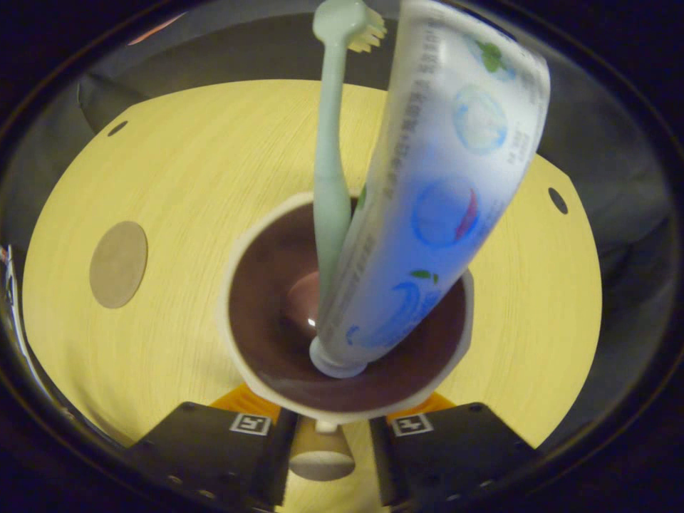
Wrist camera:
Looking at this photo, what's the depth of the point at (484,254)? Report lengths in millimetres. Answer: 201 millimetres
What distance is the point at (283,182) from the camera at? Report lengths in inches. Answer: 7.9 inches
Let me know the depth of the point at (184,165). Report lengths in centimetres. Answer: 20.1 centimetres
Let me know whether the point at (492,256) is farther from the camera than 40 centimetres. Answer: nope
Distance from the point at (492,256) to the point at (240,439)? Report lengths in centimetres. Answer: 25.0 centimetres
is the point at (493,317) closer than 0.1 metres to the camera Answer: nope
